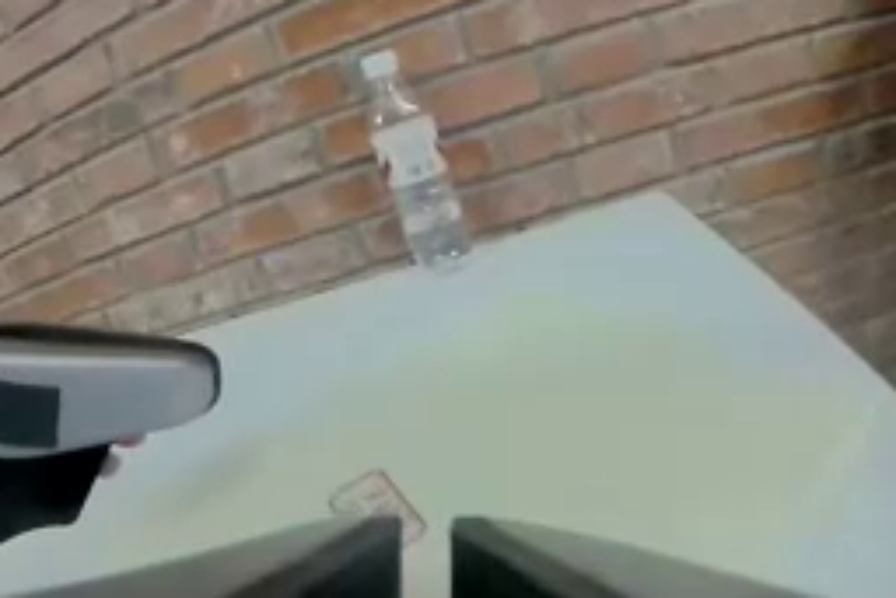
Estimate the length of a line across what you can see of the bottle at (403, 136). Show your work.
True size ≈ 22.1 cm
Edges: (377, 52), (446, 269)
Size in pixels = sqrt((446 - 377)^2 + (269 - 52)^2) = 228 px
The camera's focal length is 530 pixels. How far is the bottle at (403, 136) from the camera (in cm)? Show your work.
Distance from the camera = focal length * true size / size in pixels = 530 * 22.1 / 228 = 51.4 cm
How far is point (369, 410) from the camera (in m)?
0.382
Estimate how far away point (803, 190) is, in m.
0.536
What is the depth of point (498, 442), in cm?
31.2
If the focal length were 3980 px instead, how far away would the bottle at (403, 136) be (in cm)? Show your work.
Distance from the camera = focal length * true size / size in pixels = 3980 * 22.1 / 228 = 385.8 cm
